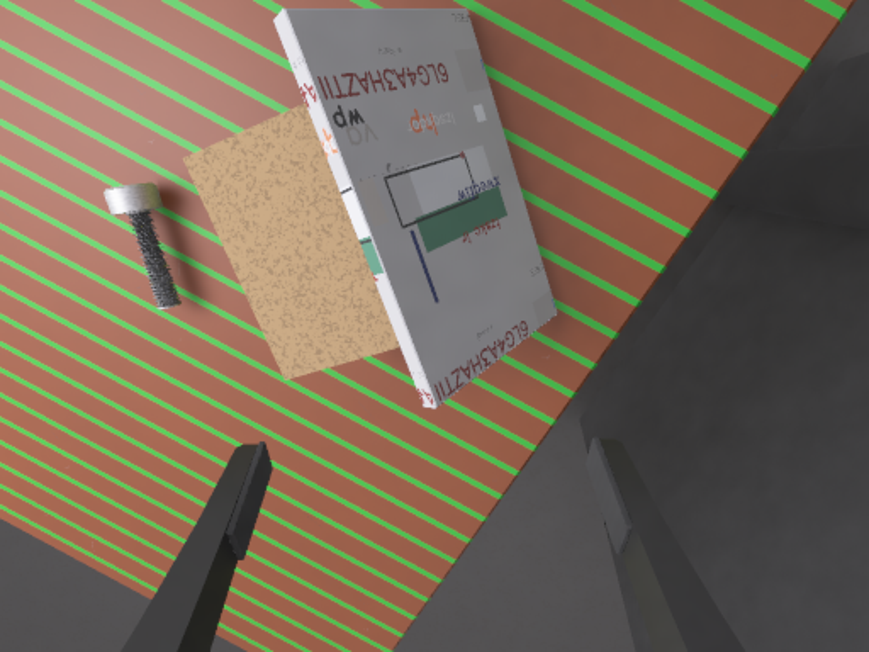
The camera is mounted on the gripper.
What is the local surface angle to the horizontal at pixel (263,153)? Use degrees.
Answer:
0 deg
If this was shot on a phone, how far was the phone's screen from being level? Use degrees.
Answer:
20 deg
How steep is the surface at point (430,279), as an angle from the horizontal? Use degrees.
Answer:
55 deg
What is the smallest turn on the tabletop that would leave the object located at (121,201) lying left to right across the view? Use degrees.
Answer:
80 deg
